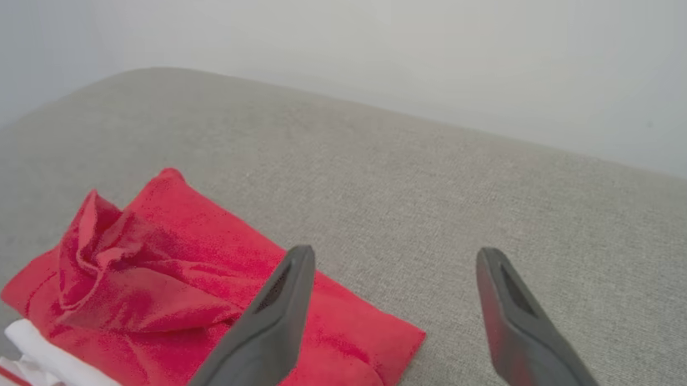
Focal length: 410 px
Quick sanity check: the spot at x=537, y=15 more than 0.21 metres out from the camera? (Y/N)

Y

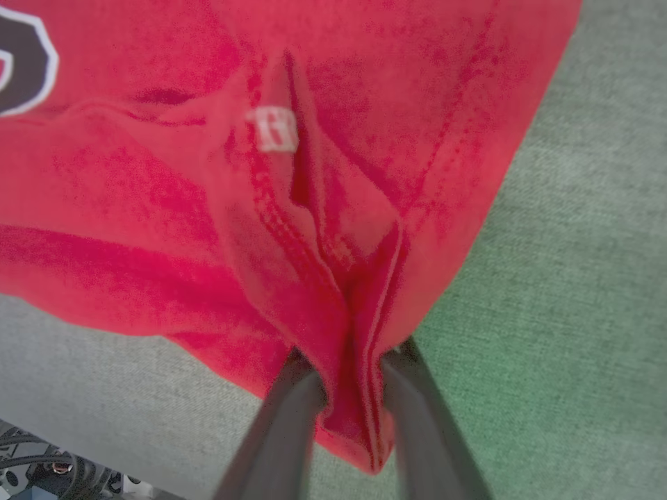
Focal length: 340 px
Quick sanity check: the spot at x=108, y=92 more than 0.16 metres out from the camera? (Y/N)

N

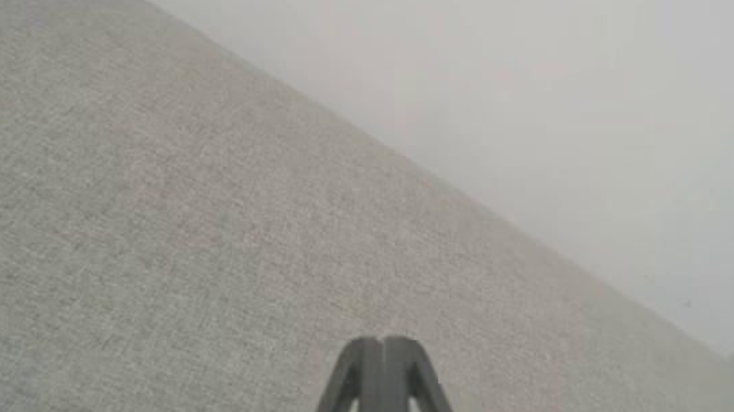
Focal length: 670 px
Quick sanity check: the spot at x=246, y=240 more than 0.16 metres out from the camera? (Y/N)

Y

